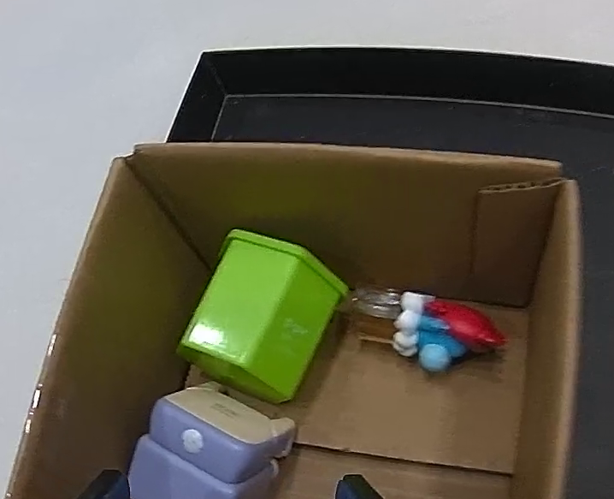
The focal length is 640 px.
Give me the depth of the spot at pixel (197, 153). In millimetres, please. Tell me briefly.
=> In camera coordinates, the spot at pixel (197, 153) has a depth of 216 millimetres.
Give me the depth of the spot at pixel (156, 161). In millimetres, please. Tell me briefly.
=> In camera coordinates, the spot at pixel (156, 161) has a depth of 221 millimetres.
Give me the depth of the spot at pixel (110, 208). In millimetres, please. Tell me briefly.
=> In camera coordinates, the spot at pixel (110, 208) has a depth of 213 millimetres.
